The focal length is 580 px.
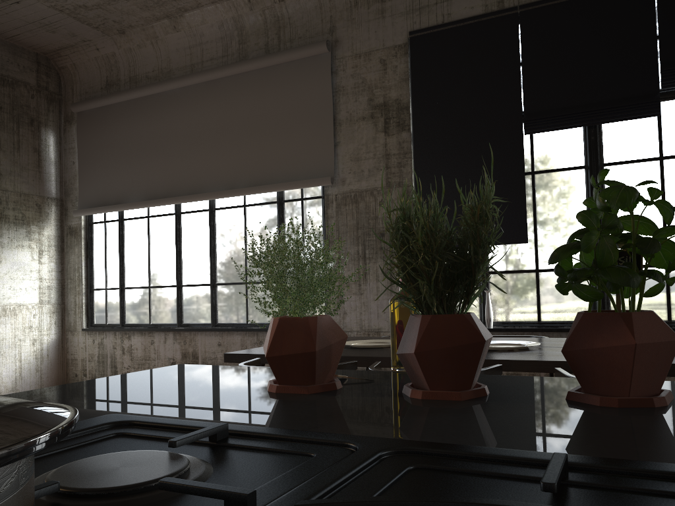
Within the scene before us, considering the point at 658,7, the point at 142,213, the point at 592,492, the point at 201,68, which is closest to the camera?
the point at 592,492

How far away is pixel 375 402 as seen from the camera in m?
0.81

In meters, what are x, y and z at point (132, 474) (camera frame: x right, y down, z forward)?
(-0.17, 0.16, 0.48)

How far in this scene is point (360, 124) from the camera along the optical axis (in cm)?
698

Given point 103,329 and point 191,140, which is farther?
point 103,329

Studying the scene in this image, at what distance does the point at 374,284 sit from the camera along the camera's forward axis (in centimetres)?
686

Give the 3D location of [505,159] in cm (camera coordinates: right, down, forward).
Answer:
(179, -120, 623)

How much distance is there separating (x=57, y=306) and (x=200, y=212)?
9.64 feet

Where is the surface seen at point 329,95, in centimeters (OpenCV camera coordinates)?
(-9, -216, 713)

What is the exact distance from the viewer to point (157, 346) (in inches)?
328

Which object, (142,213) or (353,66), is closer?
(353,66)

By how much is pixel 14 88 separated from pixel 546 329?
26.5ft

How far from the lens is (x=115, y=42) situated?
337 inches

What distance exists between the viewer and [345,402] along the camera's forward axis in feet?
2.67

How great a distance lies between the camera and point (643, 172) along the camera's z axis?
5719 millimetres

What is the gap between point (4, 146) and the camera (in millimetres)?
8430

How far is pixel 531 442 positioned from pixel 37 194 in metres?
9.65

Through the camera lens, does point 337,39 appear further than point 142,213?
No

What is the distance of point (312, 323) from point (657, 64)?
599 centimetres

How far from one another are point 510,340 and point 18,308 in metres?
7.23

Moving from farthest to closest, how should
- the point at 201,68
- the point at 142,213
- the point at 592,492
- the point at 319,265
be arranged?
the point at 142,213 → the point at 201,68 → the point at 319,265 → the point at 592,492

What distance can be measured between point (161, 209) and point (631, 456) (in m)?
8.52

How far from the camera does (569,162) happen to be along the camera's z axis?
6024mm
